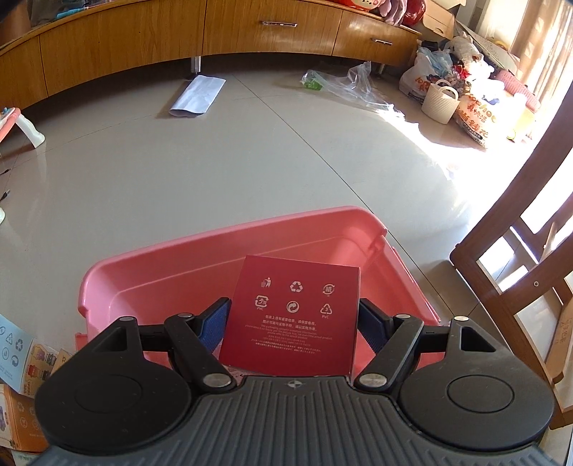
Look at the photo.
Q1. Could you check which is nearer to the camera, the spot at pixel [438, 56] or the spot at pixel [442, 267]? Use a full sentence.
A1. Between the spot at pixel [438, 56] and the spot at pixel [442, 267], the one that comes first in depth is the spot at pixel [442, 267].

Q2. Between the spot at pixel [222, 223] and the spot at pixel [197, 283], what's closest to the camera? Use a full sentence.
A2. Looking at the spot at pixel [222, 223] and the spot at pixel [197, 283], the camera sits closer to the spot at pixel [197, 283].

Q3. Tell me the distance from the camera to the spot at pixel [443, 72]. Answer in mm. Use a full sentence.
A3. The distance from the camera to the spot at pixel [443, 72] comes out to 908mm.

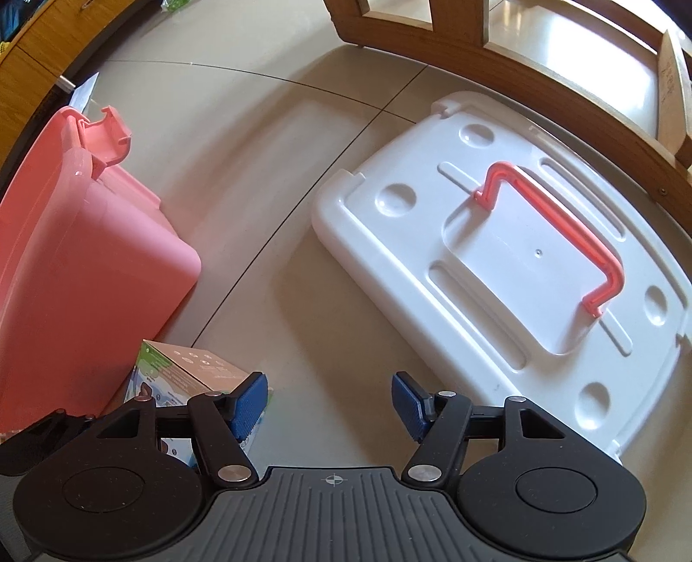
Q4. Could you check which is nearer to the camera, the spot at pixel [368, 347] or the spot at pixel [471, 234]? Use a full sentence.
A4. Between the spot at pixel [368, 347] and the spot at pixel [471, 234], the one that comes first in depth is the spot at pixel [471, 234].

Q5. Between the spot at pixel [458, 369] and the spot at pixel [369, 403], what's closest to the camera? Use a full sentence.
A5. Looking at the spot at pixel [458, 369] and the spot at pixel [369, 403], the camera sits closer to the spot at pixel [458, 369].

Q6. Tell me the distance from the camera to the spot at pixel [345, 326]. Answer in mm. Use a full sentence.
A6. The distance from the camera to the spot at pixel [345, 326] comes out to 236mm.

